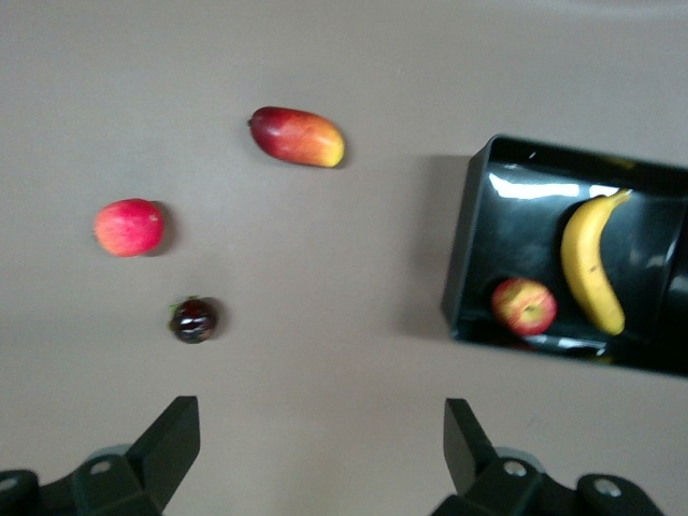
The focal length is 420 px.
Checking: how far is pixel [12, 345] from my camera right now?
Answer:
approx. 0.596 metres
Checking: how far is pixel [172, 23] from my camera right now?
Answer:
approx. 0.536 metres
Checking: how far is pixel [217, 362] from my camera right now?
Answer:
approx. 0.597 metres
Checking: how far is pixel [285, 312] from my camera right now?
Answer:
approx. 0.586 metres
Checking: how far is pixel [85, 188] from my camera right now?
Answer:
approx. 0.565 metres
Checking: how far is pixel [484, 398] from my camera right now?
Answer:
approx. 0.602 metres
